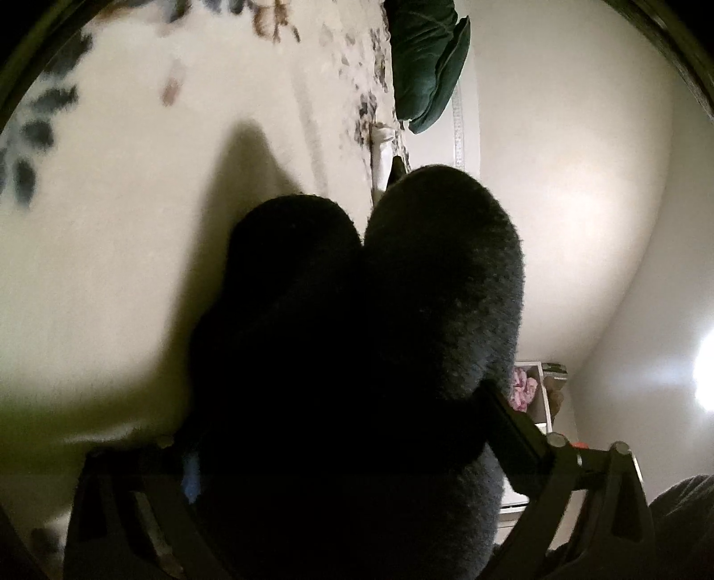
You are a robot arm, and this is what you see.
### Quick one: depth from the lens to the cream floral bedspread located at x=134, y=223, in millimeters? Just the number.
48

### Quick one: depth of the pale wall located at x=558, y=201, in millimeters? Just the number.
1509

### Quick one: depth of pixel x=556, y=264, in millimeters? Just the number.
1859

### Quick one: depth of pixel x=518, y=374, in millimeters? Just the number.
2736

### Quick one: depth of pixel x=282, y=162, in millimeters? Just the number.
117

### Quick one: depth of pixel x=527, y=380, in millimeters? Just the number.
2621

